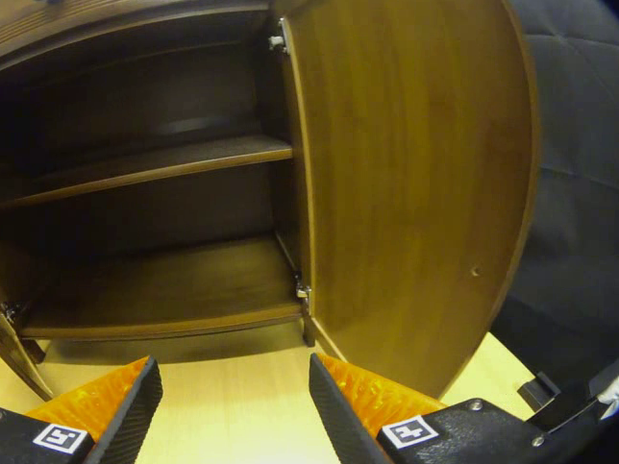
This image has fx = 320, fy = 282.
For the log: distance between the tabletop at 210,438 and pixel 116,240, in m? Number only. 0.295
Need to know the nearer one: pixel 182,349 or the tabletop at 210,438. tabletop at 210,438
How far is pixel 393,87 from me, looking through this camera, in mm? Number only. 90
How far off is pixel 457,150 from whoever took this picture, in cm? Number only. 7.6
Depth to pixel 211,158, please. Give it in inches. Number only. 7.2
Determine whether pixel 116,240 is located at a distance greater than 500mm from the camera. no
